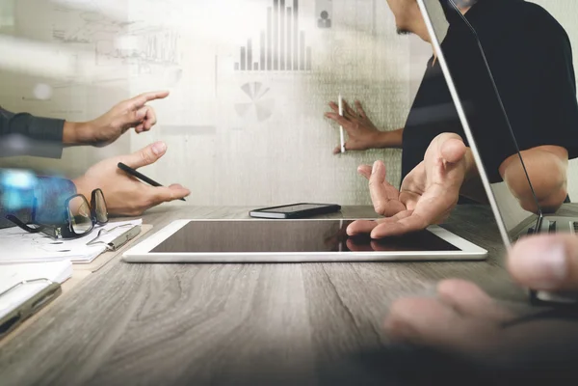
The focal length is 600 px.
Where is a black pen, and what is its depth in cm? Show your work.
Position in the image: (140, 176)
Opposite edges: (118, 164), (186, 200)
Span in pixels = √((186 - 118)² + (200 - 164)²) = 77 px
Real span ≈ 9.3 cm
Depth = focal length · real span / span in pixels = 600 · 9.3 / 77 = 72.5 cm
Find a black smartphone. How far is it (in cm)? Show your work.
Position in the image: (296, 210)
Opposite edges: (249, 213), (340, 207)
Span in pixels = √((340 - 249)² + (213 - 207)²) = 91 px
Real span ≈ 10.1 cm
Depth = focal length · real span / span in pixels = 600 · 10.1 / 91 = 66.6 cm
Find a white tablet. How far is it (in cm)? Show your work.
Position in the image: (296, 242)
Opposite edges: (131, 248), (486, 251)
Span in pixels = √((486 - 131)² + (251 - 248)²) = 355 px
Real span ≈ 26.9 cm
Depth = focal length · real span / span in pixels = 600 · 26.9 / 355 = 45.5 cm
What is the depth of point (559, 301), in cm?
32.5
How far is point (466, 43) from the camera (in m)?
0.432
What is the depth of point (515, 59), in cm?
49.6
